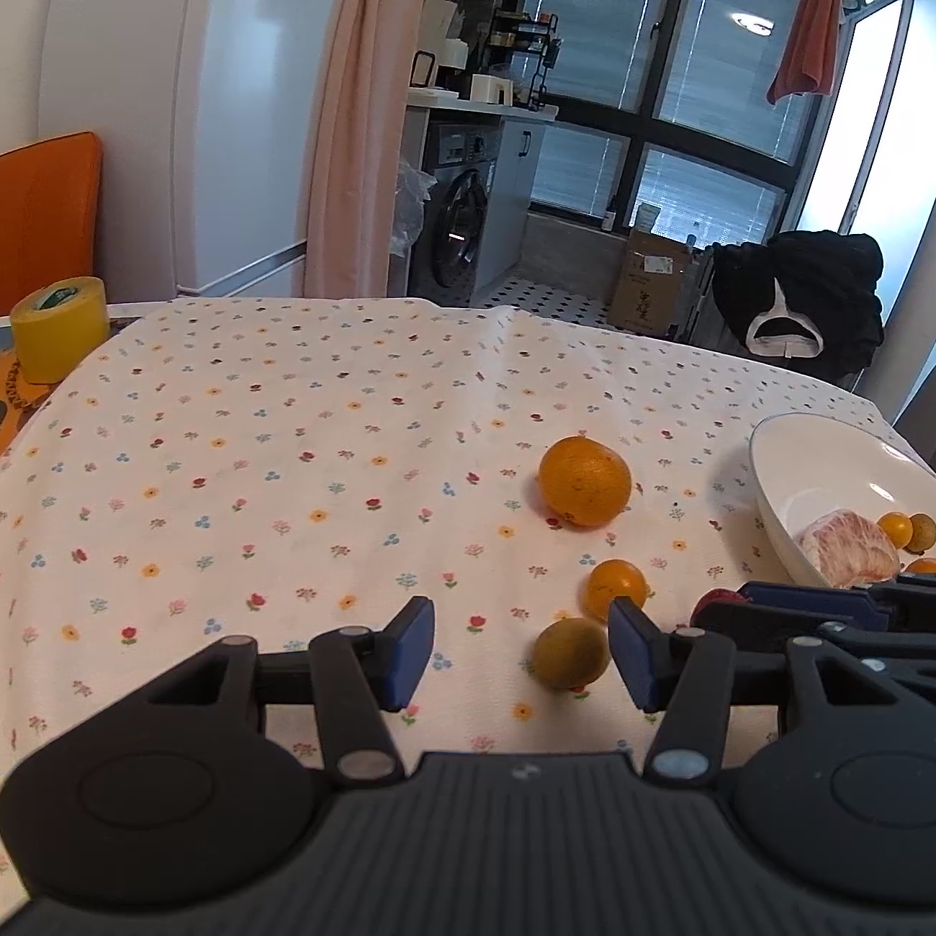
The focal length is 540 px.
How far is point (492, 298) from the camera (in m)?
2.40
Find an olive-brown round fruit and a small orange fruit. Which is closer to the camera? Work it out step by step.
Olive-brown round fruit: at (571, 651), depth ≈ 18.1 cm
Small orange fruit: at (583, 479), depth ≈ 23.8 cm
Depths: 18.1 < 23.8
Closer to the camera: olive-brown round fruit
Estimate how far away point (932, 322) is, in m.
0.97
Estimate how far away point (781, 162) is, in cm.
207.4
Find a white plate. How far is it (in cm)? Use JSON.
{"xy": [815, 466], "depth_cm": 31.3}
